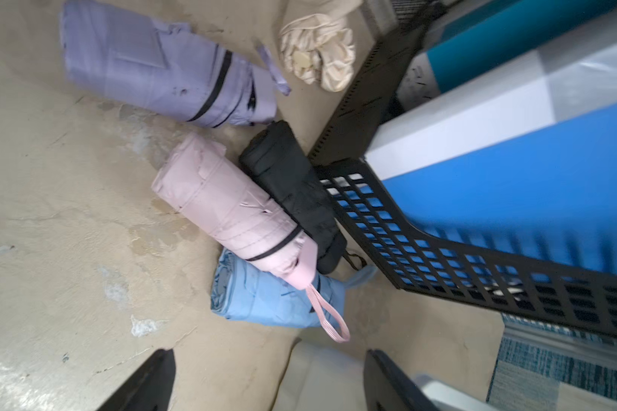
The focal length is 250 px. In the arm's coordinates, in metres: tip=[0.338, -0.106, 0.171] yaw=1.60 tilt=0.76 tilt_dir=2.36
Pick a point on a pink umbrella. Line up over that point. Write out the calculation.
Pink umbrella: pixel (231, 207)
Spot straight below the gripper: (171, 285)
Offset right in the picture: about 0.029 m
Offset up in the picture: about 0.062 m
Picture right, in the arm's axes = (cos(yaw), sin(yaw)) = (cos(1.60), sin(1.60)) = (-0.029, 1.000)
Picture up, in the arm's axes = (-sin(yaw), cos(yaw)) = (-1.000, -0.029)
Move = offset right * picture right + offset up * picture up = 0.029 * (-0.029, 1.000) + 0.062 * (-1.000, -0.029) = (-0.063, 0.027) m
New position = tip + move = (0.338, -0.106) + (-0.063, 0.027) = (0.275, -0.079) m
Length of the move = sqrt((-0.063)^2 + 0.027^2) = 0.069 m
Lined up already (within 0.02 m)? 0.069 >= 0.02, so no
